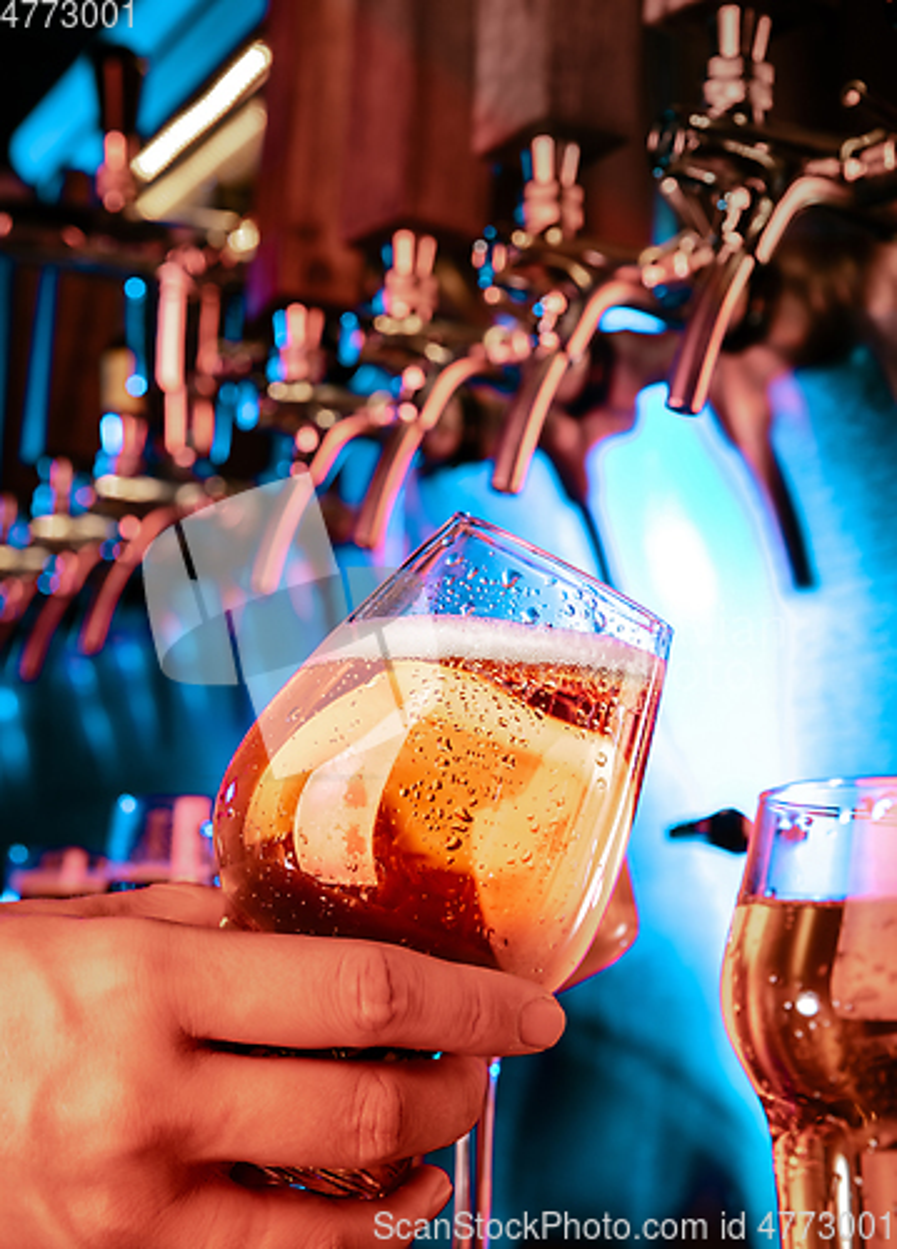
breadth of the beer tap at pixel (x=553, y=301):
5.7cm
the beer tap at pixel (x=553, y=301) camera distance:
69.2cm
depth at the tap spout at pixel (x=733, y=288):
59.7cm
